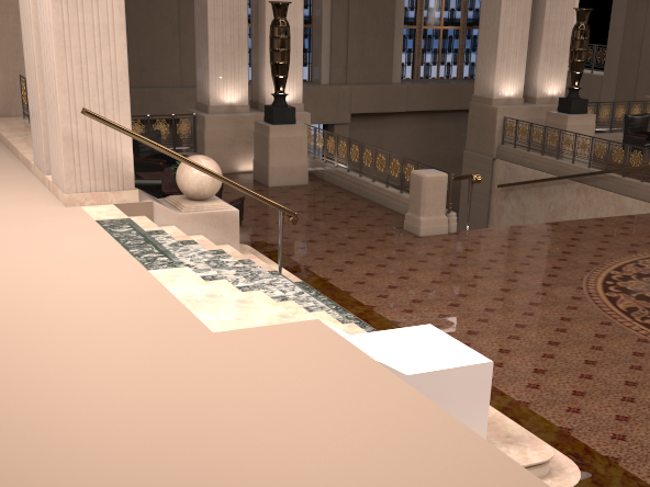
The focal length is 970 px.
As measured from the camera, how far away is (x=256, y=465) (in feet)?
15.0

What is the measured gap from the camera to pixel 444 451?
4.75 m

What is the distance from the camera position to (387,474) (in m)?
4.50

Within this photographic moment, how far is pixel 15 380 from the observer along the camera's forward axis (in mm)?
5519

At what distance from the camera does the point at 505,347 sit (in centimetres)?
902

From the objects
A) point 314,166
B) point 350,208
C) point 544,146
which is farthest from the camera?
point 544,146

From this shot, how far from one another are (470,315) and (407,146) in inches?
686

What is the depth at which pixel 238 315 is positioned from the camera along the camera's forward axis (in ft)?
22.1

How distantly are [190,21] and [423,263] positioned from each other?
13.5m

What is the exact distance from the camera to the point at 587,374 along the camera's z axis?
27.5ft

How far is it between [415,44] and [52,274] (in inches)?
806

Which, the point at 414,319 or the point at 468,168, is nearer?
the point at 414,319

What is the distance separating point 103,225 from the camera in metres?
9.15

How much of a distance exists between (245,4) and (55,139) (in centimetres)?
764

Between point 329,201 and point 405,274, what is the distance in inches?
159

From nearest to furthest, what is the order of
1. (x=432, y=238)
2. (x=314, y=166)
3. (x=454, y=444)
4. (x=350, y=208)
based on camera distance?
(x=454, y=444) < (x=432, y=238) < (x=350, y=208) < (x=314, y=166)

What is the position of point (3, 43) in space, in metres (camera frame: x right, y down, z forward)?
(-4.65, -2.85, 14.75)

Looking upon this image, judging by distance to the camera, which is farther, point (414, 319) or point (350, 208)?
point (350, 208)

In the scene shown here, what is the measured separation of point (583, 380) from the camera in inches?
326

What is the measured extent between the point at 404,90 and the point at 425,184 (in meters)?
13.2

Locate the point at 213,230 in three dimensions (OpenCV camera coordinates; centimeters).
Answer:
(-120, -12, 1057)

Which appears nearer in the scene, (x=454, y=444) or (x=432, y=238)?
(x=454, y=444)

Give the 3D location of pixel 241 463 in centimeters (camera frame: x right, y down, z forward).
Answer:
(-41, 106, 458)
